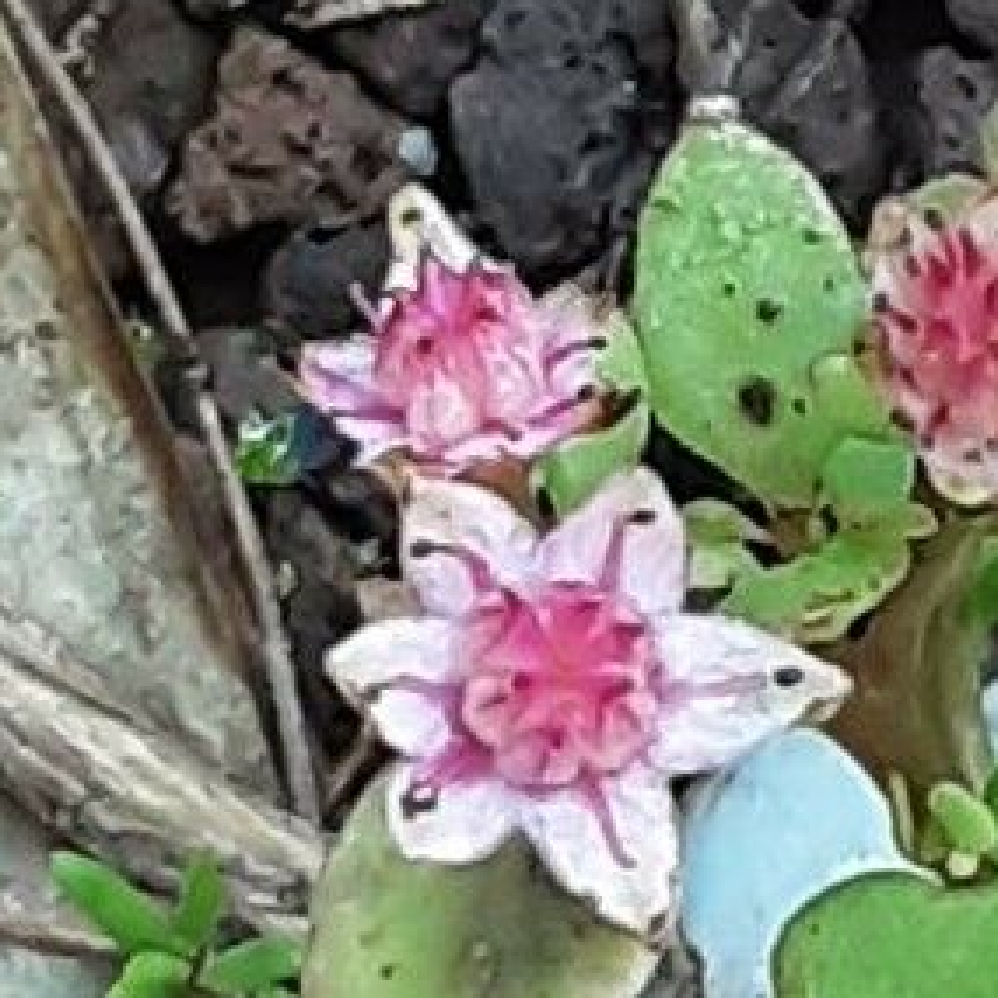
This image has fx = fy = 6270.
Input: Which one is farther, camera-wise: the small rock at (281,145) or the flower cluster at (530,604)?
Output: The farther one is the small rock.
